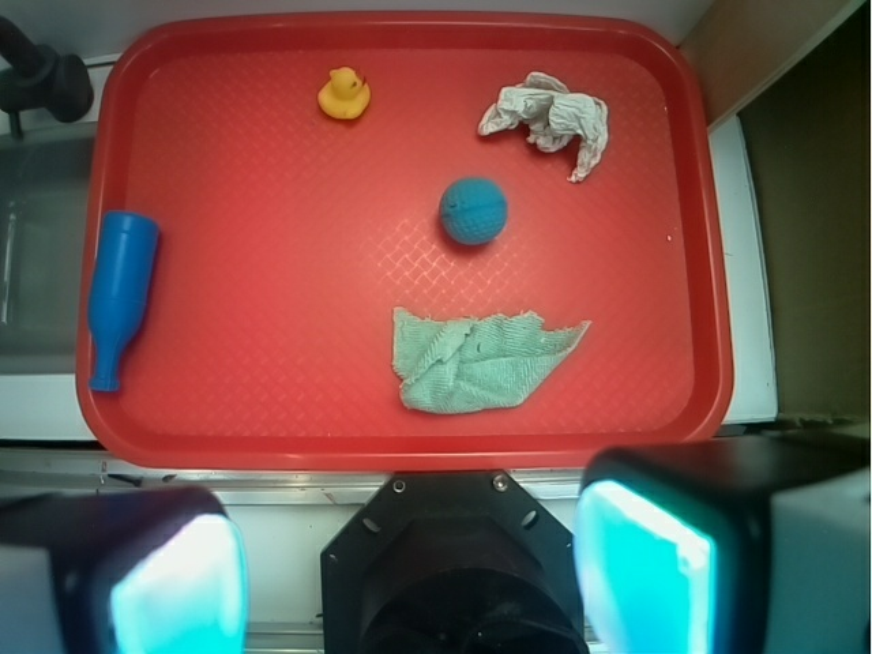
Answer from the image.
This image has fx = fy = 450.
In real life, the blue toy bottle at (120,293) is about 0.113 metres long.
The estimated width of the blue knitted ball at (473,211) is 0.041 metres.
The camera sees the pale green cloth at (477,361) at a depth of 0.278 metres.
The crumpled white paper at (548,117) sits 0.289 metres from the camera.
The distance from the camera to the yellow duck at (344,94) comes out to 0.292 metres.
A grasp on the yellow duck at (344,94) requires a jaw opening of about 0.033 metres.
A grasp on the blue toy bottle at (120,293) requires a jaw opening of about 0.032 metres.
